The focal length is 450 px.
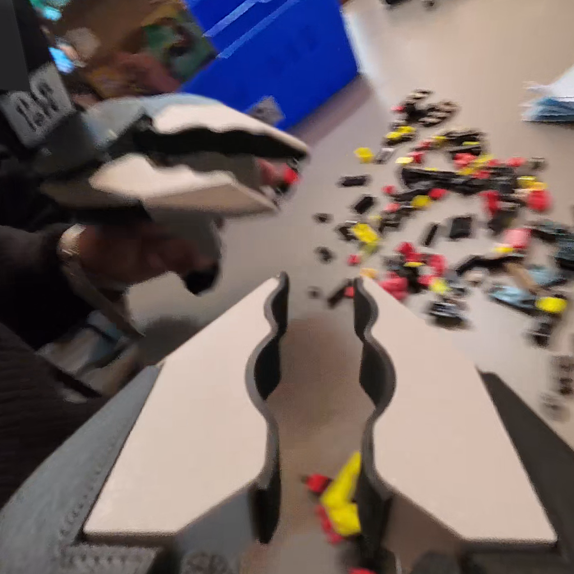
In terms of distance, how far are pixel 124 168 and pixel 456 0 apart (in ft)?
1.625

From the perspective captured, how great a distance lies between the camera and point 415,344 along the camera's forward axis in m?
0.099

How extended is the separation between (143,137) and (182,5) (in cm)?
35.8

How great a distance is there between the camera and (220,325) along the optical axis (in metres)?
0.108

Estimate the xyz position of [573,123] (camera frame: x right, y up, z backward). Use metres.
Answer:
(0.184, 0.103, -0.281)

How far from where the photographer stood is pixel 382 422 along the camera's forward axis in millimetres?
79

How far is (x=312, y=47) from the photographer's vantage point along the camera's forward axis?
0.517 meters

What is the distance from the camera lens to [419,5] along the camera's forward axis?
1.968 feet

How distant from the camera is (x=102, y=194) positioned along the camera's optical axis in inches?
9.14

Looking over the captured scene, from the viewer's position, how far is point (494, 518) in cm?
6.1

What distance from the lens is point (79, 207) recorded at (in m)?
0.234

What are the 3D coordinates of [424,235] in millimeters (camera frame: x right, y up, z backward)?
(91, 32, -288)

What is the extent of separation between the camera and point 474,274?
9.35 inches

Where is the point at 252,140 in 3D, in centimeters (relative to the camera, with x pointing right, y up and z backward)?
(-1.5, 7.1, -23.1)
